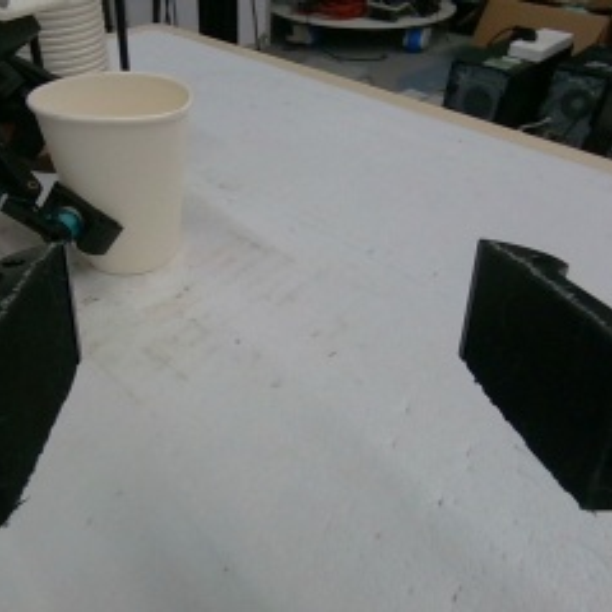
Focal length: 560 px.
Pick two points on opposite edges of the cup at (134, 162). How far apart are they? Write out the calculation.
Physical span: about 10.4 cm
Opposite edges: (98, 71), (171, 256)
Span in the image = sqrt((171 - 98)^2 + (256 - 71)^2) = 199 px
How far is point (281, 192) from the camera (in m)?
0.375
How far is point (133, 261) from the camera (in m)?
0.300
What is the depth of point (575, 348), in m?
0.082
